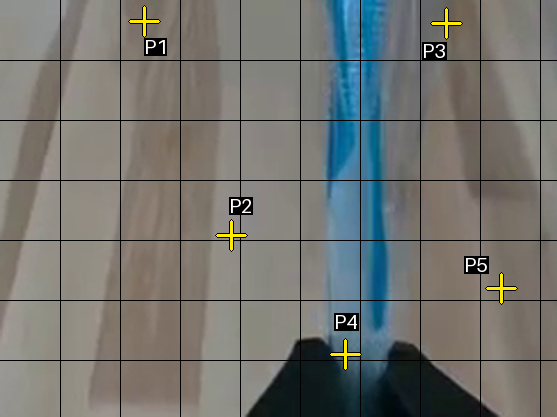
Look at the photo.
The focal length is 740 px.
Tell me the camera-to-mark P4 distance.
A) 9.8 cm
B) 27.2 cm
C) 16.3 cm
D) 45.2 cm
A) 9.8 cm
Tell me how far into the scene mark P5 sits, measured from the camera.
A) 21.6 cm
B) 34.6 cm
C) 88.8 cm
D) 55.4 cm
B) 34.6 cm
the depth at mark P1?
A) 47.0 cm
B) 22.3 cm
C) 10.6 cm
A) 47.0 cm
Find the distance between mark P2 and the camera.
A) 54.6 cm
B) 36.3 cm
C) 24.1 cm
B) 36.3 cm
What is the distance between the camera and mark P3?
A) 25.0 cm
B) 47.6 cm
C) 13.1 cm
B) 47.6 cm
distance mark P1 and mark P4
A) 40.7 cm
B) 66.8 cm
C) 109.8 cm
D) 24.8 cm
A) 40.7 cm
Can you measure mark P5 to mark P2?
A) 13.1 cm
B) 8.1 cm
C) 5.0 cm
A) 13.1 cm
